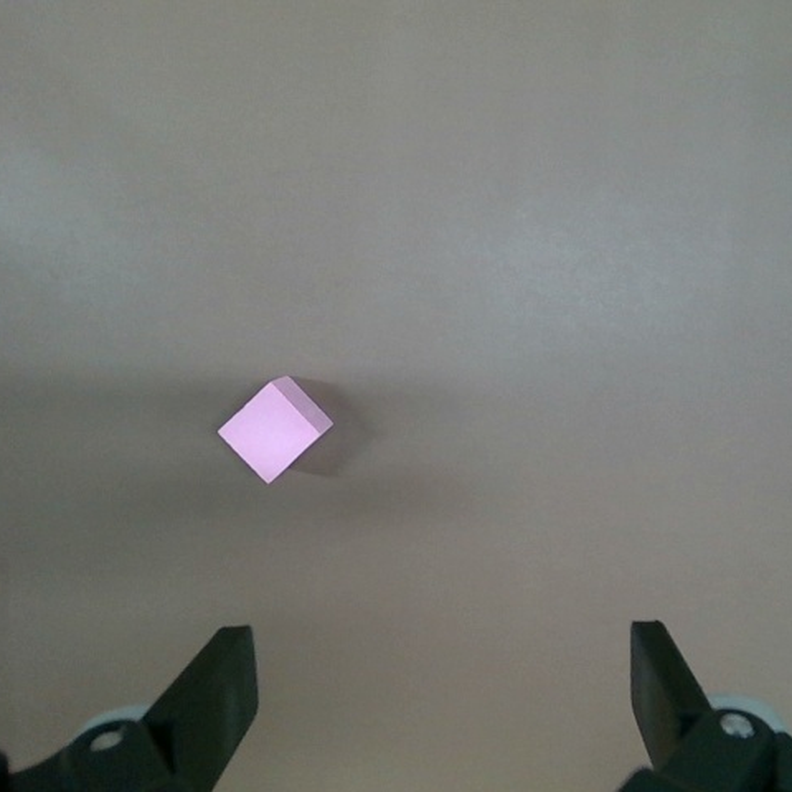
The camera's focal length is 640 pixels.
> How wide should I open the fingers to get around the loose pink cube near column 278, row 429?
7.6 centimetres
